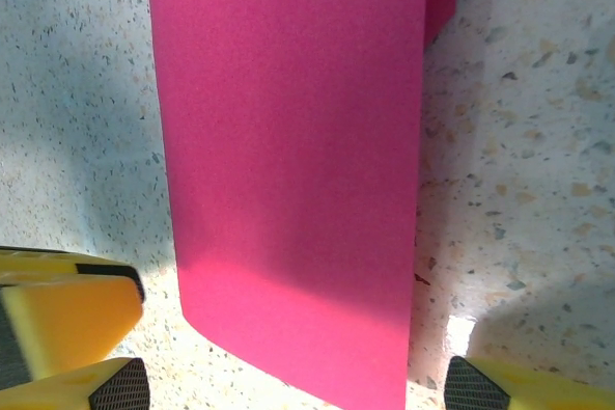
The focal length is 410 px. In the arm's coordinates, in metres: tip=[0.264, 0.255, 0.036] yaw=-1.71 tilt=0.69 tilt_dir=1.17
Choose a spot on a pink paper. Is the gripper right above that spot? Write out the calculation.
Pink paper: pixel (290, 73)
Going straight down, the gripper lands at: (354, 331)
Gap right in the image ≈ -0.020 m
Gap up in the image ≈ 0.068 m
Image right, in the arm's axes = (cos(yaw), sin(yaw)) = (cos(-1.71), sin(-1.71)) = (-0.139, -0.990)
Image up, in the arm's axes = (-sin(yaw), cos(yaw)) = (0.990, -0.139)
Move = gap right * image right + gap up * image up = -0.020 * (-0.139, -0.990) + 0.068 * (0.990, -0.139) = (0.070, 0.010) m
New position = tip + move = (0.264, 0.255) + (0.070, 0.010) = (0.334, 0.265) m
Distance to move = sqrt(0.070^2 + 0.010^2) = 0.071 m
Lined up (within 0.02 m)? 0.071 >= 0.02, so no
